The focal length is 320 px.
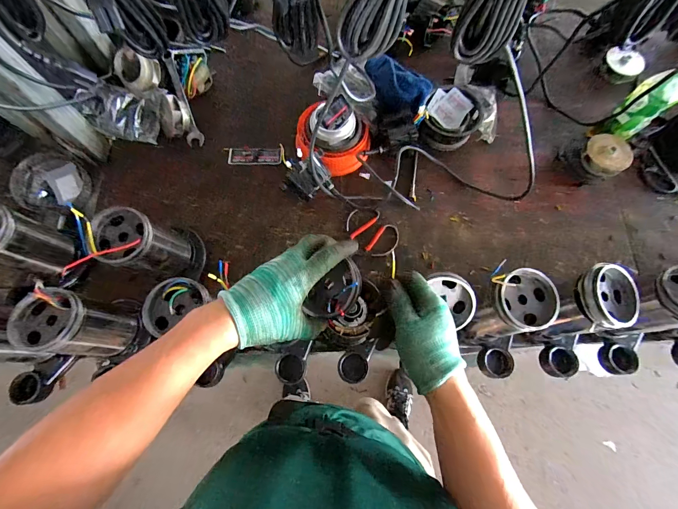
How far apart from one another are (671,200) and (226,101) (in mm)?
1068

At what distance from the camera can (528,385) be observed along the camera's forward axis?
1.33 m

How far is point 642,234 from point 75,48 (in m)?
1.31

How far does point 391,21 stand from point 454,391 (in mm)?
416

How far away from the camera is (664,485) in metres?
1.20

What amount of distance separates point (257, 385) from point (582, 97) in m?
1.43

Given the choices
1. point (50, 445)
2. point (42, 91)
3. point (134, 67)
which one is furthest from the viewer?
point (134, 67)

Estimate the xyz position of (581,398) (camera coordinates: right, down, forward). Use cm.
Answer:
(99.1, 58.9, 132.2)

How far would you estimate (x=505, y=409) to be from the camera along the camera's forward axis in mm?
1357

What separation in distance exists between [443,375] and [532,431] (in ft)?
4.33

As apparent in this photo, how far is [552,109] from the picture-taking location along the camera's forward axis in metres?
0.81

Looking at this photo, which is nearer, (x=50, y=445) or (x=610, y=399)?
(x=50, y=445)

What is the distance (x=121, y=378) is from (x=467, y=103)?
783 millimetres

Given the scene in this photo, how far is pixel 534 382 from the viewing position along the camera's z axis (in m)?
1.32

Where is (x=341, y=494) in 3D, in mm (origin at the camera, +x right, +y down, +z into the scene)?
(2, 197, 265)

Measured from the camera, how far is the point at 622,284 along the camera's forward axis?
480 millimetres

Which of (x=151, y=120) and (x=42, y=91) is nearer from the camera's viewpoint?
(x=42, y=91)

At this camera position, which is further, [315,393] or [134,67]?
[315,393]

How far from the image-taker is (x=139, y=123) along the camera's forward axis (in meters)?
0.71

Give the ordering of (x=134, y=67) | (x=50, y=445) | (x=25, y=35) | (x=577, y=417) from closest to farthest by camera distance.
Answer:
(x=50, y=445) → (x=25, y=35) → (x=134, y=67) → (x=577, y=417)

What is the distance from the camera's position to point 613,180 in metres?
0.71

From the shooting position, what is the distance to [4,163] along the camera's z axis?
732mm

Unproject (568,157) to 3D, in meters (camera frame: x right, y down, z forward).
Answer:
(0.511, -0.216, 0.718)
